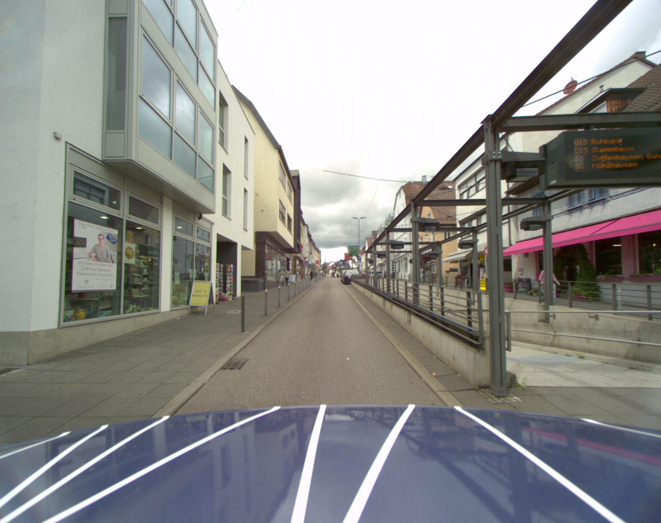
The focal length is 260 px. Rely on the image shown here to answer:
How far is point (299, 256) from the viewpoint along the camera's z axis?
37.0 meters

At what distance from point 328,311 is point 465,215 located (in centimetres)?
1933

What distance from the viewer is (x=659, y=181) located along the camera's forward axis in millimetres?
2870

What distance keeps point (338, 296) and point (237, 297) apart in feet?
17.9

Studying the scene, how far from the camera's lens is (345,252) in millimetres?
57786

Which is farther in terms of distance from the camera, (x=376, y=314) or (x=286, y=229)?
(x=286, y=229)

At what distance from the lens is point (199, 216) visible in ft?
30.4

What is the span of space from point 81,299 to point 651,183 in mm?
8645

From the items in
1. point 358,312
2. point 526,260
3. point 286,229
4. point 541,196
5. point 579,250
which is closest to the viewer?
point 541,196

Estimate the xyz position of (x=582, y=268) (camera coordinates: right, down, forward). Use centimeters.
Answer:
(1163, 35, 1247)

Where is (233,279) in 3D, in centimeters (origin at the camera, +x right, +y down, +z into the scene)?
(-511, 95, 1339)

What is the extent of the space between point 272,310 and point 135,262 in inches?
212

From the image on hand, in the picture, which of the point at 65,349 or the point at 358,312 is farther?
the point at 358,312

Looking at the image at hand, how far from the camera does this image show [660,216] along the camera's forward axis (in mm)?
9229

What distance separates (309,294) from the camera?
1803 centimetres

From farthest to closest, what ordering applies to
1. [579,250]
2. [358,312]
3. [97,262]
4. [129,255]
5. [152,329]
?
1. [579,250]
2. [358,312]
3. [152,329]
4. [129,255]
5. [97,262]

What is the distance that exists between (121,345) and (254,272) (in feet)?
45.1

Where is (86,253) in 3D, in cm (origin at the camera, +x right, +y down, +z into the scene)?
(-489, -16, 509)

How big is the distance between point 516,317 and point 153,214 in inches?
394

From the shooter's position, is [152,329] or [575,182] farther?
[152,329]

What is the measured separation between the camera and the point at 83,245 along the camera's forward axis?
5011mm

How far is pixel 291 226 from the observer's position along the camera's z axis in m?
27.4

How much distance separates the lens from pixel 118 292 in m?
5.77
